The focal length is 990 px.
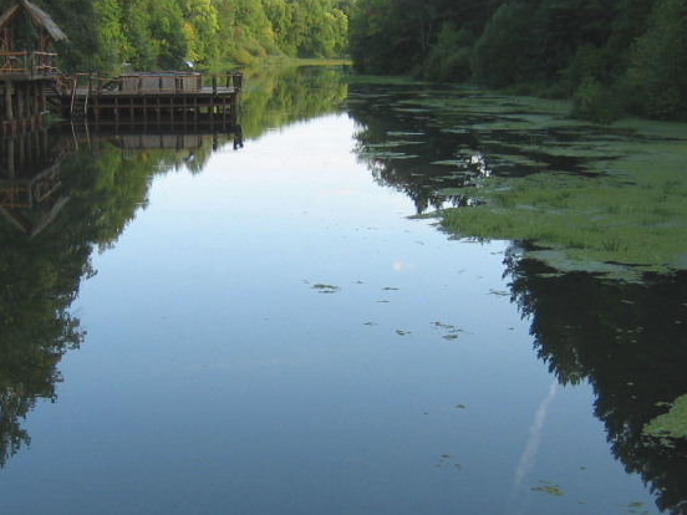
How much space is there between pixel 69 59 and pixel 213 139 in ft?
50.1

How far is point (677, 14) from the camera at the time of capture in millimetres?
34460

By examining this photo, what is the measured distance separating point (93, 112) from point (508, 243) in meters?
31.1

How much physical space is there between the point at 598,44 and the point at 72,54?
2607 centimetres

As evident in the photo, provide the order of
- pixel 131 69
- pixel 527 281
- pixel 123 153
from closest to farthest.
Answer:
pixel 527 281 < pixel 123 153 < pixel 131 69

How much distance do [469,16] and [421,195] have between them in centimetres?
6211

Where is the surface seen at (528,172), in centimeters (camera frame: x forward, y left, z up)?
(2148, -396, 182)

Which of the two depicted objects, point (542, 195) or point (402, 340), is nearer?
point (402, 340)

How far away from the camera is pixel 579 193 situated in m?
18.0

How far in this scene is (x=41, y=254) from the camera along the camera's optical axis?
44.8 ft

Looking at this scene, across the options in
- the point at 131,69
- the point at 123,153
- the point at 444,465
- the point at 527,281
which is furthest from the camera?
the point at 131,69

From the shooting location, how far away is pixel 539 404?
803cm

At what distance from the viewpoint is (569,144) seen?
27732 mm

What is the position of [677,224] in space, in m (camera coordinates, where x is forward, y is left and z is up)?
(15.01, -4.99, 0.48)

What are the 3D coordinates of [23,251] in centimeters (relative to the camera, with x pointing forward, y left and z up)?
(1378, 454, 8)

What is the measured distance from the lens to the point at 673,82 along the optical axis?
34.7 meters

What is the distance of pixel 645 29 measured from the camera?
41.5m

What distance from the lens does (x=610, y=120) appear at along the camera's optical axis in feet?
118

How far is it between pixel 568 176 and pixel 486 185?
2.04m

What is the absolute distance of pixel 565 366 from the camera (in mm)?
8950

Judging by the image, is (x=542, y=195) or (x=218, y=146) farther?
(x=218, y=146)

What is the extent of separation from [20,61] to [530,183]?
2484 cm
